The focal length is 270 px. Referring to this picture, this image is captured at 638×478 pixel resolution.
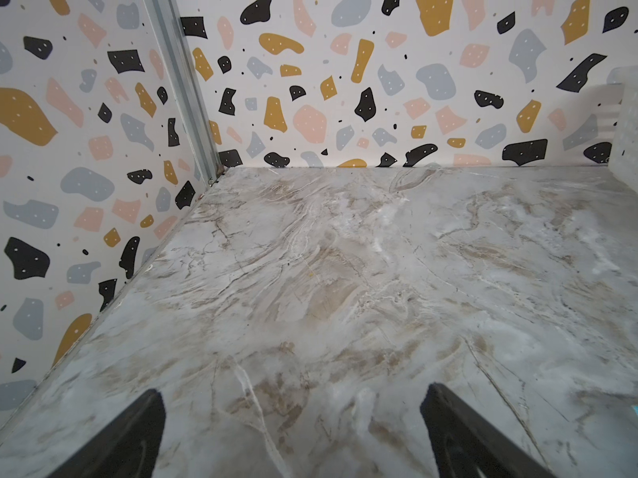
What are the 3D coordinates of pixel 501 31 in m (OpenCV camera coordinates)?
(0.228, -0.245, 0.379)

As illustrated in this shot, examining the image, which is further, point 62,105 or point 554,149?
point 554,149

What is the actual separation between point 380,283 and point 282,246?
11.8 cm

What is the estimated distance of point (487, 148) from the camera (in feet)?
1.508

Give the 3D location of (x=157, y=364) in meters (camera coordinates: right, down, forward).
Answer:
(-0.134, 0.097, 0.206)

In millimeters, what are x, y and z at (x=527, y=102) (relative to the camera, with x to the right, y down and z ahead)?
(290, -178, 420)

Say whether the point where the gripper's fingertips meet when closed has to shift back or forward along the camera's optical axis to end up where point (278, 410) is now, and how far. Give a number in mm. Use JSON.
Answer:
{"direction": "forward", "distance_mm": 89}

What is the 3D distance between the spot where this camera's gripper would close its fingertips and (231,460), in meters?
0.110

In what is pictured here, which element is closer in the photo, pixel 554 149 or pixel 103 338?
pixel 103 338

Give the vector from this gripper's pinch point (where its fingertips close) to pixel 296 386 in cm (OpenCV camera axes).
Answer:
(-0.7, 4.6, 10.1)

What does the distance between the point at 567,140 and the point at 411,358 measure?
43.2 cm

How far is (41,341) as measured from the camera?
24.3 cm

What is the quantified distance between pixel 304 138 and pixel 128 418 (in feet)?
1.521

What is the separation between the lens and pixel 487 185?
0.392 meters

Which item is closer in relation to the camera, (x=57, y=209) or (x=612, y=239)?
(x=57, y=209)

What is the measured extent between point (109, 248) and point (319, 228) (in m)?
0.269

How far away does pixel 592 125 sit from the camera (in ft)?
1.400

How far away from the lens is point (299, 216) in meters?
0.357

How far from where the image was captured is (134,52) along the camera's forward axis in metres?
0.354

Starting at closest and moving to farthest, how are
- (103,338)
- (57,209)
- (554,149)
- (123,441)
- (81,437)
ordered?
(123,441) → (81,437) → (103,338) → (57,209) → (554,149)

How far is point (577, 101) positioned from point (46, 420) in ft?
2.202

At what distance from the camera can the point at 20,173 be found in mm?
231

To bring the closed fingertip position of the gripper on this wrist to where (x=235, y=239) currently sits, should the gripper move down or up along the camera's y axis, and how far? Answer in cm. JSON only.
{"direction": "up", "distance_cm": 5.4}

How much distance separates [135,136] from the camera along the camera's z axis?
0.358 m

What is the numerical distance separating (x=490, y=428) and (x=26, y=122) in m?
0.396

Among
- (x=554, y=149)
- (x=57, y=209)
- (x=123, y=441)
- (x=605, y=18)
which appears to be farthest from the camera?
(x=554, y=149)

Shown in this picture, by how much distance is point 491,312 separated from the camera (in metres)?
0.236
